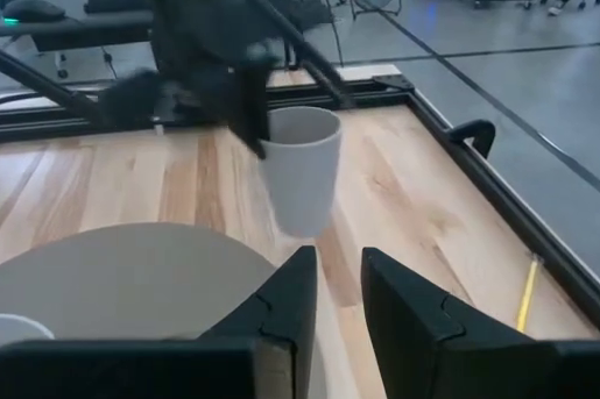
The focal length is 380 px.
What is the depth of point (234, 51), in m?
0.26
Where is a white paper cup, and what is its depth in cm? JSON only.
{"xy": [303, 173], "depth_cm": 33.2}
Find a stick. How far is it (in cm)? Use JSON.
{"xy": [527, 293], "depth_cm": 35.7}
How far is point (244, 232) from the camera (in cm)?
42.8
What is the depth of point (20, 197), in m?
0.47
